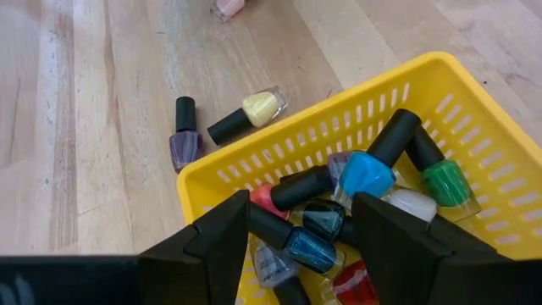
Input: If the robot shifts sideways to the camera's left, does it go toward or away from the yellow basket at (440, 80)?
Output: away from
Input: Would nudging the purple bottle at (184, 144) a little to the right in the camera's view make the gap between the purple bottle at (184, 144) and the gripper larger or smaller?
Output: smaller
